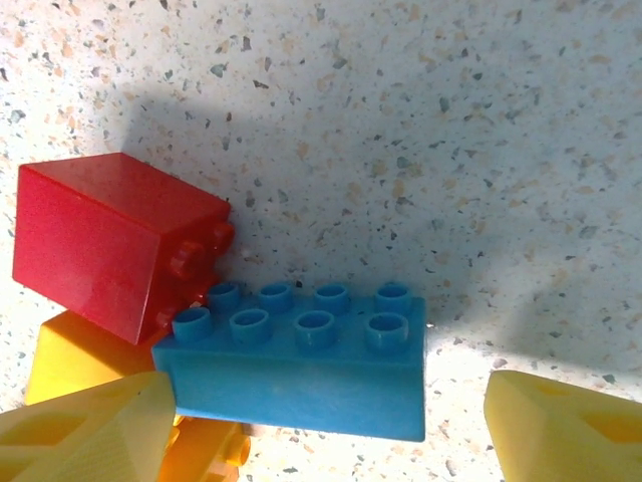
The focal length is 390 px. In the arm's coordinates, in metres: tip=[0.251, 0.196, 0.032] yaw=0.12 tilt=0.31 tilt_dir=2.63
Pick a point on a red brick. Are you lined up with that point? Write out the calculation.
Red brick: at (115, 241)
Where the gripper would land: (328, 391)
Offset right in the picture ≈ -0.046 m
Offset up in the picture ≈ 0.037 m
Picture right, in the arm's axes = (cos(yaw), sin(yaw)) = (cos(0.12), sin(0.12)) = (0.993, 0.120)
Picture up, in the arm's axes = (-sin(yaw), cos(yaw)) = (-0.120, 0.993)
Move = offset right × picture right + offset up × picture up = -0.046 × (0.993, 0.120) + 0.037 × (-0.120, 0.993) = (-0.050, 0.031) m
New position = tip + move = (0.251, 0.196) + (-0.050, 0.031) = (0.201, 0.227) m
Distance to move = √((-0.050)² + 0.031²) = 0.059 m
Lined up (within 0.02 m)? 0.059 ≥ 0.02, so no
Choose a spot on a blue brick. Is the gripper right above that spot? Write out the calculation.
Blue brick: at (301, 372)
Where the gripper would land: (328, 391)
Offset right in the picture ≈ -0.004 m
Offset up in the picture ≈ 0.011 m
Picture right, in the arm's axes = (cos(yaw), sin(yaw)) = (cos(0.12), sin(0.12)) = (0.993, 0.120)
Picture up, in the arm's axes = (-sin(yaw), cos(yaw)) = (-0.120, 0.993)
Move = offset right × picture right + offset up × picture up = -0.004 × (0.993, 0.120) + 0.011 × (-0.120, 0.993) = (-0.005, 0.010) m
New position = tip + move = (0.251, 0.196) + (-0.005, 0.010) = (0.246, 0.206) m
Distance to move = √((-0.005)² + 0.010²) = 0.011 m
Lined up (within 0.02 m)? 0.011 < 0.02, so yes
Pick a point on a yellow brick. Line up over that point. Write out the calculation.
Yellow brick: at (75, 362)
Where the gripper would land: (328, 391)
Offset right in the picture ≈ -0.066 m
Offset up in the picture ≈ 0.003 m
Picture right, in the arm's axes = (cos(yaw), sin(yaw)) = (cos(0.12), sin(0.12)) = (0.993, 0.120)
Picture up, in the arm's axes = (-sin(yaw), cos(yaw)) = (-0.120, 0.993)
Move = offset right × picture right + offset up × picture up = -0.066 × (0.993, 0.120) + 0.003 × (-0.120, 0.993) = (-0.066, -0.005) m
New position = tip + move = (0.251, 0.196) + (-0.066, -0.005) = (0.185, 0.191) m
Distance to move = √((-0.066)² + (-0.005)²) = 0.066 m
Lined up to begin with (within 0.02 m)? 0.066 ≥ 0.02, so no
